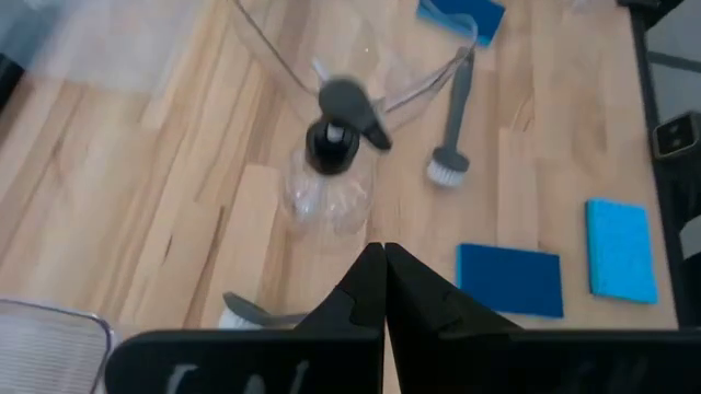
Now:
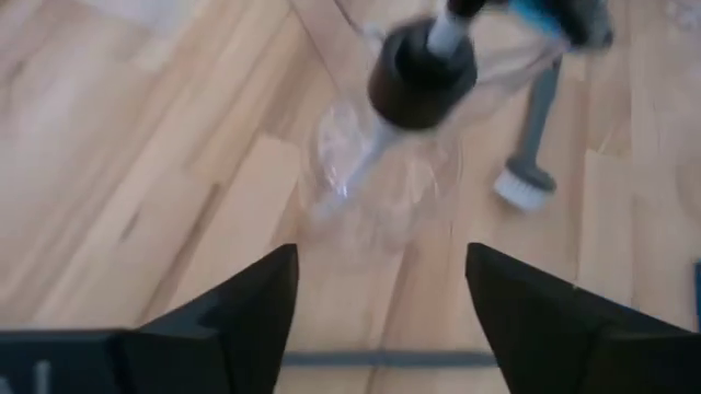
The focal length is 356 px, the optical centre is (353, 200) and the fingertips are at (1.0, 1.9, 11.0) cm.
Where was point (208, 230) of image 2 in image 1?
[223, 241]
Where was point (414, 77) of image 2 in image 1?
[323, 153]
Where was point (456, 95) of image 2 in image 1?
[351, 155]
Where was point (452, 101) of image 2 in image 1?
[351, 157]
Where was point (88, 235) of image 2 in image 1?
[139, 262]
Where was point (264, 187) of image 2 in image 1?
[257, 204]
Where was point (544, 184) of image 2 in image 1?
[460, 167]
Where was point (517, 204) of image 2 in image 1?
[443, 183]
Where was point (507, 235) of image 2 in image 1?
[441, 207]
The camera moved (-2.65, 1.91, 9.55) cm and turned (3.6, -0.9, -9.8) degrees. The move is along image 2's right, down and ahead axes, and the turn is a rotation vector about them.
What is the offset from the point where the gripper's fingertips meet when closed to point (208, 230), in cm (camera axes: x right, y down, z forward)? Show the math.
In image 1: (223, 241)
Lens distortion: small
With the camera's turn undone = (223, 241) rotated by (-3.6, 0.9, 9.8) degrees = (221, 241)
Parallax in x = 221 − 208 = 13 px
Pixels from centre = 221 − 353 = -132 px
Depth = (focal length × move right − pixels from centre × move ahead) ÷ parallax = (356 × (-2.65) − (-132) × 9.55) ÷ 13 = (-943.4 − (-1260.6)) ÷ 13 = 317.2 ÷ 13 = 24.4 cm
Right of the camera = (x − centre x) × depth ÷ focal length = (208 − 353) × 24.4 ÷ 356 = -9.9 cm
Down from the camera = (y − centre y) × depth ÷ focal length = (230 − 200) × 24.4 ÷ 356 = 2.1 cm
From the fingertips = (right, down, depth) − fingertips = (-9.9, 2.1, 24.4) − (1.0, 1.9, 11.0) = (-10.9, 0.2, 13.4) cm
Is that point where the fingertips would close? no
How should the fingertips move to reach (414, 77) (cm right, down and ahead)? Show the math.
In image 1: (323, 153)
Lens distortion: small
With the camera's turn undone = (323, 153) rotated by (-3.6, 0.9, 9.8) degrees = (335, 172)
Parallax in y = 172 − 77 = 95 px
Pixels from centre = 172 − 200 = -28 px
Depth = (focal length × move down − pixels from centre × move ahead) ÷ parallax = (356 × 1.91 − (-28) × 9.55) ÷ 95 = (679.96 − (-267.4)) ÷ 95 = 947.36 ÷ 95 = 10.0 cm
Right of the camera = (x − centre x) × depth ÷ focal length = (414 − 353) × 10.0 ÷ 356 = 1.7 cm
Down from the camera = (y − centre y) × depth ÷ focal length = (77 − 200) × 10.0 ÷ 356 = -3.5 cm
From the fingertips = (right, down, depth) − fingertips = (1.7, -3.5, 10.0) − (1.0, 1.9, 11.0) = (0.7, -5.4, -1.0) cm
Is that point where the fingertips would close? no
